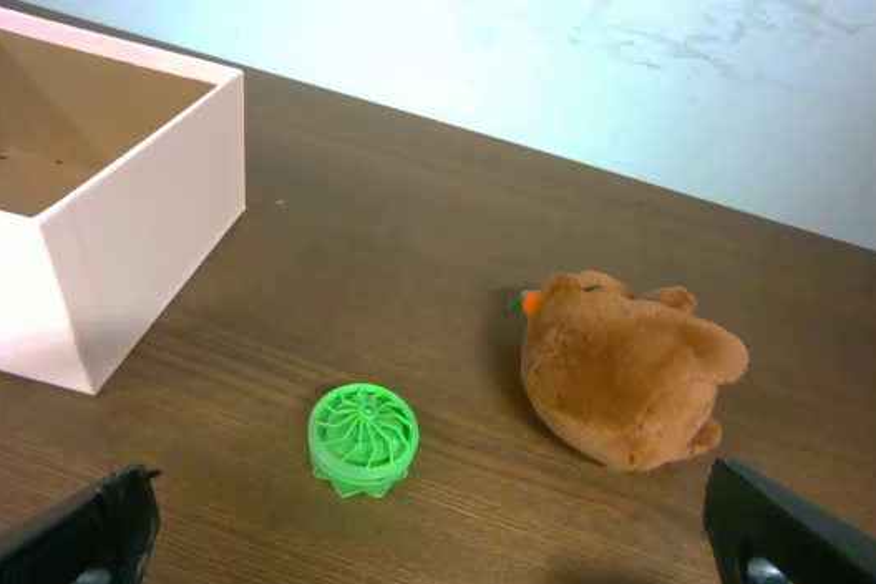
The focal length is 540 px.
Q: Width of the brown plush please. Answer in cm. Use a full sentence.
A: To fit around the brown plush, the fingers should spread 9.5cm.
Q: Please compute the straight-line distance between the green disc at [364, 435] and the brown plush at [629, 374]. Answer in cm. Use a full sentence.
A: The segment joining the green disc and the brown plush has a length of 12.6cm.
